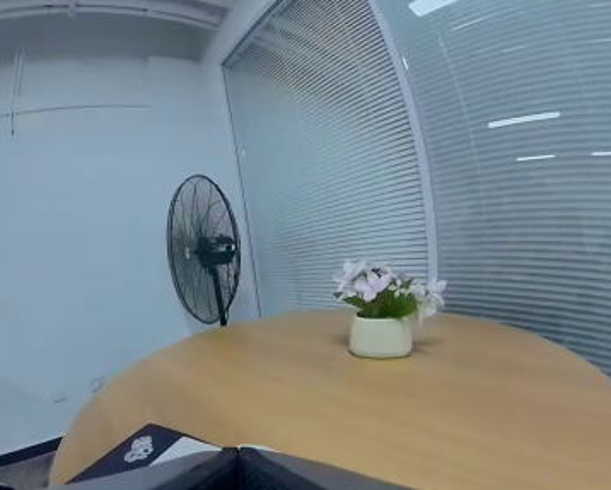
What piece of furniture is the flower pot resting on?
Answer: A wooden table
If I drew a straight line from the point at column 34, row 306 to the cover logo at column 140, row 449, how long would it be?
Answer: 1.503 m.
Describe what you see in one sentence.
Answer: A round wooden table holds a potted plant and a dark item with a pale logo near the gripper, with a standing fan, a pale wall and glass panels with blinds behind it.
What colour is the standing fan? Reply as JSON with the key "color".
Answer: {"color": "black"}
